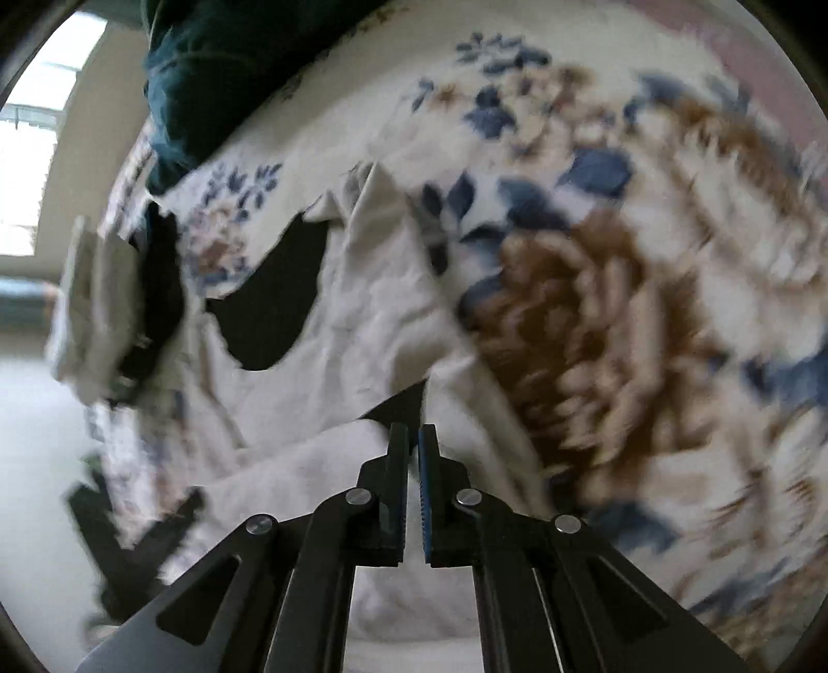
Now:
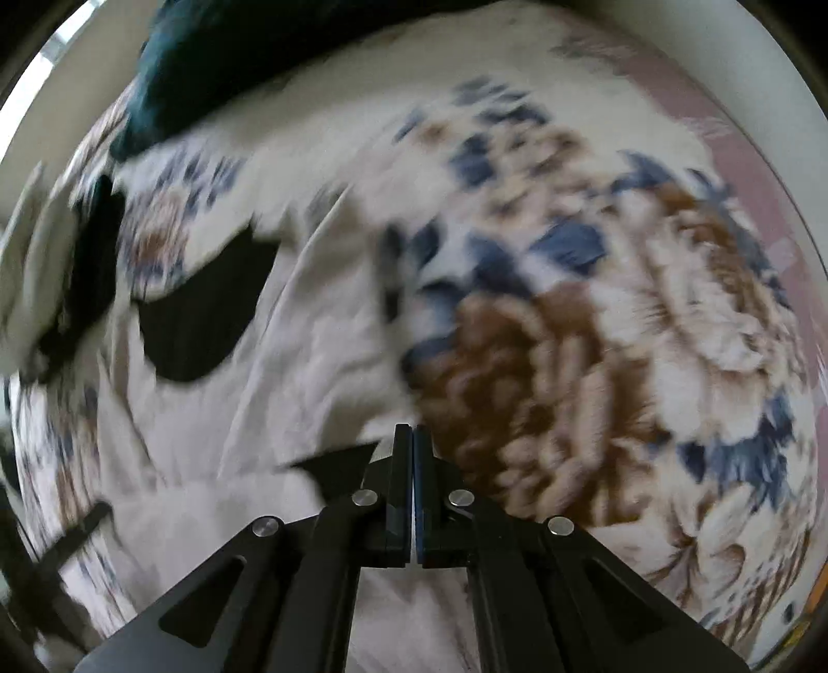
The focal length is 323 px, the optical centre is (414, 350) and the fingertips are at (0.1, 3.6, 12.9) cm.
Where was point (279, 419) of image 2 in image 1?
[352, 376]
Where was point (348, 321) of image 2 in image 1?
[400, 278]
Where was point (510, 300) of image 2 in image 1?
[547, 235]
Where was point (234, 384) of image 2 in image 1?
[310, 354]
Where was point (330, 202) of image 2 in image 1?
[364, 177]
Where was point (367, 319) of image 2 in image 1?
[417, 273]
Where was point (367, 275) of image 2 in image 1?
[411, 235]
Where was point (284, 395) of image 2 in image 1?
[354, 355]
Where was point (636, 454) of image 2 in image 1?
[696, 374]
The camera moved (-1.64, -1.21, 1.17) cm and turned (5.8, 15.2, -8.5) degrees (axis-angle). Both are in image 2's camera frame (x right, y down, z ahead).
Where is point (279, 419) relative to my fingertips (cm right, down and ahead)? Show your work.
In image 1: (352, 376)
Lens distortion: too large to triangulate
Depth ~ 16.8 cm
Right of the camera ~ -7.7 cm
Down from the camera ~ 3.9 cm
From the fingertips = (right, down, depth) - fingertips = (-7.7, 3.9, 16.8) - (0.1, 3.6, 12.9) = (-7.8, 0.3, 3.9) cm
Would the fingertips close on that exact spot? no
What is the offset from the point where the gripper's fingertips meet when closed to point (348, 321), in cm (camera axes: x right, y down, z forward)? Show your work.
In image 1: (400, 278)
Lens distortion: small
Corrected for the turn = (400, 278) rotated by (-5.8, -15.2, 8.5) degrees = (321, 302)
Parallax in x = 321 - 348 = -27 px
Pixels from centre = 321 - 414 = -93 px
Depth = (focal length * move right - pixels from centre * move ahead) / parallax = (323 * (-1.64) - (-93) * 1.17) / (-27) = (-529.72 - (-108.81)) / (-27) = -420.91 / (-27) = 15.6 cm
Right of the camera = (x - centre x) * depth / focal length = (348 - 414) * 15.6 / 323 = -3.2 cm
Down from the camera = (y - centre y) * depth / focal length = (321 - 350) * 15.6 / 323 = -1.4 cm
From the fingertips = (right, down, depth) - fingertips = (-3.2, -1.4, 15.6) - (0.1, 3.6, 12.9) = (-3.3, -5.0, 2.7) cm
Would the fingertips close on that exact spot? no
